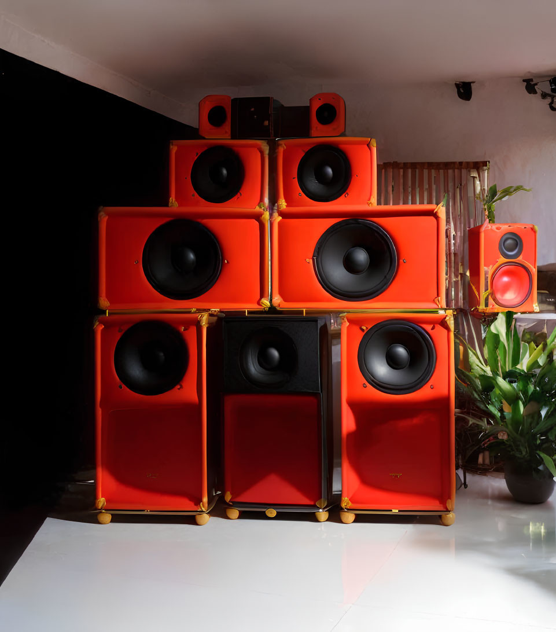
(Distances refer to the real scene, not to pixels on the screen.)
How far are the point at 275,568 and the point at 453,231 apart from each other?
6.97 feet

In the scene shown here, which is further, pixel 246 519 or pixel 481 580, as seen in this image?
pixel 246 519

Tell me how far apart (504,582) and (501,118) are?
96.9 inches

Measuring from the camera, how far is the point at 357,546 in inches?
69.7

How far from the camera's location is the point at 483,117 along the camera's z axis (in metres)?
3.19

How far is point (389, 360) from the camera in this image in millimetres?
1918

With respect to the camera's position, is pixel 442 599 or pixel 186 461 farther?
pixel 186 461

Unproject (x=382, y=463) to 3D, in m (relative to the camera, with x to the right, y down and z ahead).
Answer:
(0.34, 0.47, 1.95)

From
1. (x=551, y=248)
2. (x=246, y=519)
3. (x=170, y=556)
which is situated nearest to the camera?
(x=170, y=556)

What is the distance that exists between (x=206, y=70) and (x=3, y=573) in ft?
7.69

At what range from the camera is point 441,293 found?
1926 mm

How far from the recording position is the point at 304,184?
2.07 meters

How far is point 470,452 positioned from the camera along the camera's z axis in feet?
6.84

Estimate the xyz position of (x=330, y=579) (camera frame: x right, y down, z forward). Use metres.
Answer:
(0.13, 0.67, 1.54)

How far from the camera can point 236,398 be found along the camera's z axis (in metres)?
1.98

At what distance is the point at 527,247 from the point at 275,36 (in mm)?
1459

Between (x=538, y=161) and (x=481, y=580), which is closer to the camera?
(x=481, y=580)

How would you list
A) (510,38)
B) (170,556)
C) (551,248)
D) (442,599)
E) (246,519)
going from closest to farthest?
1. (442,599)
2. (170,556)
3. (246,519)
4. (510,38)
5. (551,248)

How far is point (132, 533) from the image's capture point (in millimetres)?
1893

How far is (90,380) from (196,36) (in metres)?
1.52

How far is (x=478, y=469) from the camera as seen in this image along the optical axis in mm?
2590

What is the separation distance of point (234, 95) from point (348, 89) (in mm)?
607

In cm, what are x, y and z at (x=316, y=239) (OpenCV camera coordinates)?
(12, -25, 196)
